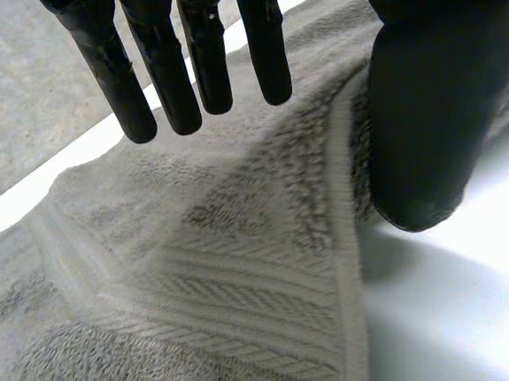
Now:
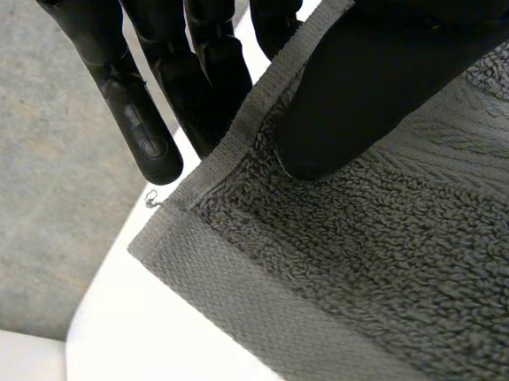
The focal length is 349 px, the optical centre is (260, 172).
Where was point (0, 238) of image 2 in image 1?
out of view
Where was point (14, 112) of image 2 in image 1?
out of view
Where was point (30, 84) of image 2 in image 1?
out of view
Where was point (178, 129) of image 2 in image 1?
[32, 172]
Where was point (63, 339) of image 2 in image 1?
out of view
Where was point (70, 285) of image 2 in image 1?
out of view
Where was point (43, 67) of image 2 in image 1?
out of view
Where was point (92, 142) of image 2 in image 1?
out of view
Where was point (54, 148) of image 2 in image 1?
out of view
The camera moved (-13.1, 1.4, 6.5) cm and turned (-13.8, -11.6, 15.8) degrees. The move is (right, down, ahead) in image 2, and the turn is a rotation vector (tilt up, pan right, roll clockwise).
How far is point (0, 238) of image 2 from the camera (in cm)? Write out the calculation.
Match in image 1: out of view, so can't triangulate
Depth ≈ 47.8 cm
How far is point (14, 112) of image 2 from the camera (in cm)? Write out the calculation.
Match in image 1: out of view, so can't triangulate
Depth ≈ 46.1 cm
